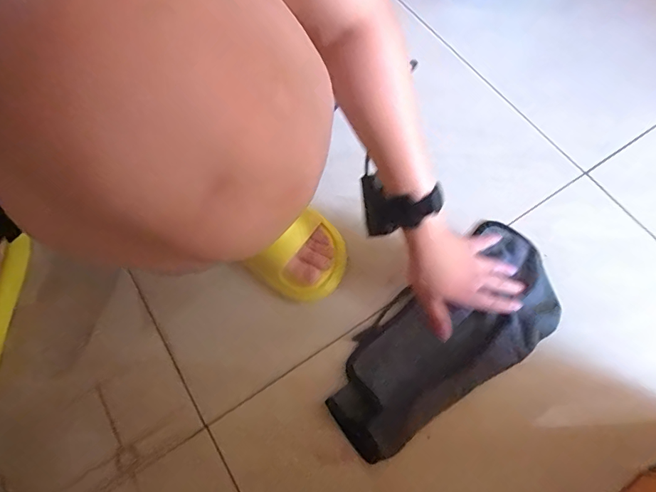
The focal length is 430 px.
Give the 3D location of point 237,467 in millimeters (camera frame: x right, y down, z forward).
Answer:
(-99, 244, 479)

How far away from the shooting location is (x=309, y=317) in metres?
0.55

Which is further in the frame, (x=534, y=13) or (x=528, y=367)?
(x=534, y=13)

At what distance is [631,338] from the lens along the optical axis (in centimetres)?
51.2

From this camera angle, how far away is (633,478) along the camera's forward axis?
0.46 meters

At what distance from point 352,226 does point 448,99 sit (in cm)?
25.3

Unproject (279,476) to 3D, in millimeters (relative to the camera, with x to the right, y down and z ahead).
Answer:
(-53, 251, 473)

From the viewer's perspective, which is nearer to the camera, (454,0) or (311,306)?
(311,306)

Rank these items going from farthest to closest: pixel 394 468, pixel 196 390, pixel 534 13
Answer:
pixel 534 13
pixel 196 390
pixel 394 468

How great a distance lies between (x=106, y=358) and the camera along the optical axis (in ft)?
1.74

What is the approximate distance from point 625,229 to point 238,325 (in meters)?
0.52

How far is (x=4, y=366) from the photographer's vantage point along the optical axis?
0.52m

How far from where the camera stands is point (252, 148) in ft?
0.56

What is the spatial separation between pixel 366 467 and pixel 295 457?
78mm

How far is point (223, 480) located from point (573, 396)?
1.321 ft

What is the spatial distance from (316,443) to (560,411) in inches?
10.87

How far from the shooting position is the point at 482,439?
0.48 m

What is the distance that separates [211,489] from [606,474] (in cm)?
42.5

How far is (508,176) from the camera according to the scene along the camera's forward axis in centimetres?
60.5

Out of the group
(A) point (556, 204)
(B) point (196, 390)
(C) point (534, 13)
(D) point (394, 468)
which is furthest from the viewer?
(C) point (534, 13)

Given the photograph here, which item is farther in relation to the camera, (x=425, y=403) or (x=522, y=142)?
(x=522, y=142)

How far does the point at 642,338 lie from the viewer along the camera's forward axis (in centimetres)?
51.1

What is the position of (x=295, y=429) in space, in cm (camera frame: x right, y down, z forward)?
(-3.7, 20.8, 49.2)
